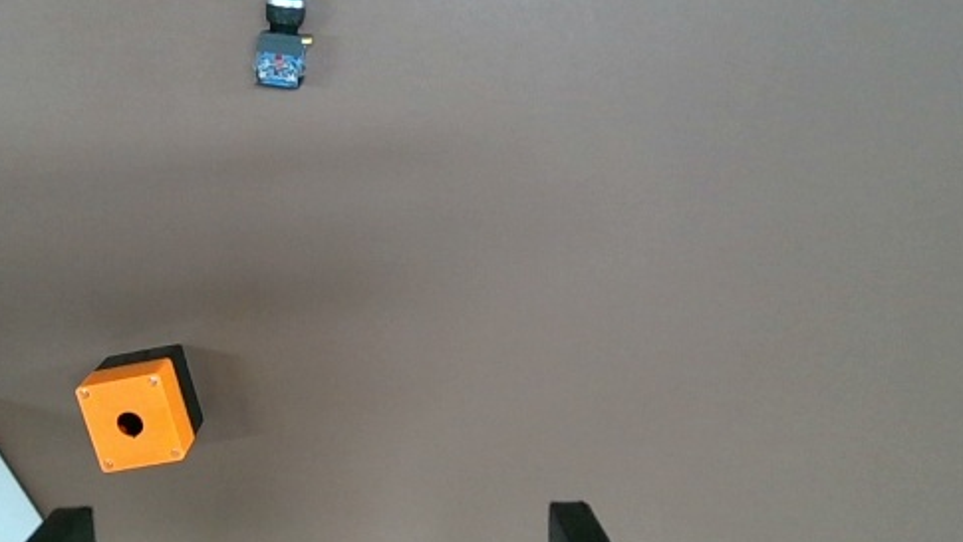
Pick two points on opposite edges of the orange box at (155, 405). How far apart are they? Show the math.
Actual span ≈ 9.0 cm
Endpoints: (87, 426), (196, 393)
Span in the image = √((196 − 87)² + (426 − 393)²) = 114 px
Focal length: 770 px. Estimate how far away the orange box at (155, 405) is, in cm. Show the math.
Distance = focal length × actual span ÷ span in the image = 770 × 9.0 ÷ 114 = 60.8 cm
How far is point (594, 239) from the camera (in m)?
0.624
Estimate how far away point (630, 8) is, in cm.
57.8
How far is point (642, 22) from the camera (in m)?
0.580
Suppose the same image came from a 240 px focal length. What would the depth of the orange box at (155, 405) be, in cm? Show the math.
Distance = focal length × actual span ÷ span in the image = 240 × 9.0 ÷ 114 = 18.9 cm
